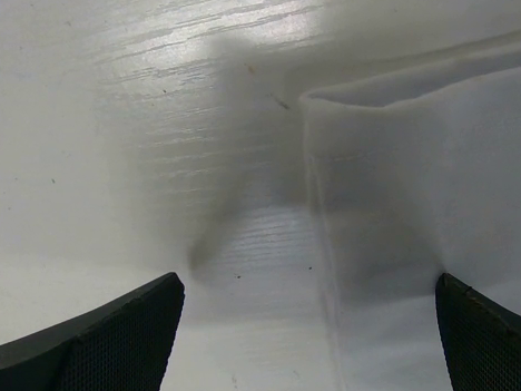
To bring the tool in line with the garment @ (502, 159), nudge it right.
